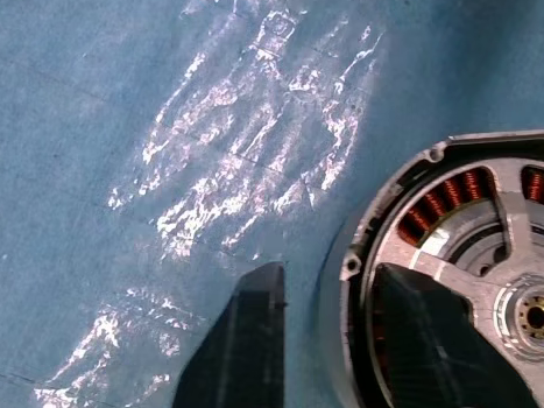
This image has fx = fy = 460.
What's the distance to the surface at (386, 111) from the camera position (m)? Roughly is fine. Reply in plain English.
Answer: The camera is 0.14 meters from the surface at (386, 111).
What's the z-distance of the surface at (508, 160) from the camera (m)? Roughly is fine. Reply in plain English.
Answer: I'd estimate 0.11 meters.
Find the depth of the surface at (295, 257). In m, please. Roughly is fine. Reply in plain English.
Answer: Depth: 0.13 meters.
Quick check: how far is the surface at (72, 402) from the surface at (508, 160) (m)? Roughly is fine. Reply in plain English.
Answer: Roughly 0.12 meters.
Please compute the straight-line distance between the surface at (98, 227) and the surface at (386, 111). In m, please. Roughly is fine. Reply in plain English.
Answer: About 0.09 meters.
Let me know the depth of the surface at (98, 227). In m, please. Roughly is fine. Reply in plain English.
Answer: I'd estimate 0.12 meters.
